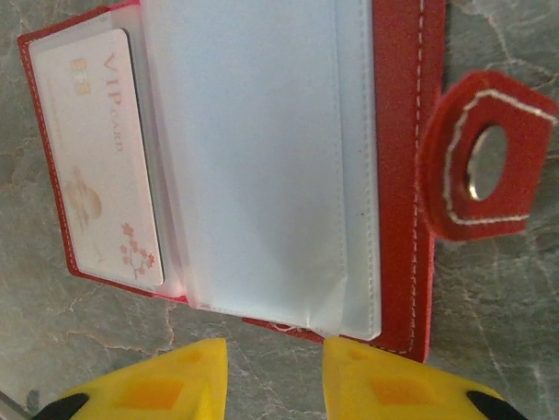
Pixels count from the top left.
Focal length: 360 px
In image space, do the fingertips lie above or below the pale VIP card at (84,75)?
below
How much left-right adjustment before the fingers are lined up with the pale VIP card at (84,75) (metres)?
left 0.07 m
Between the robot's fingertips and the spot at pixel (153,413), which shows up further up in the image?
the robot's fingertips
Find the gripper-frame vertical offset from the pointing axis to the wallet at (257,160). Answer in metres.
up 0.04 m
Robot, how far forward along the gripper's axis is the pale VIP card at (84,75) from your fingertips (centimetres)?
6 cm
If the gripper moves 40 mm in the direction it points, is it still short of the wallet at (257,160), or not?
no
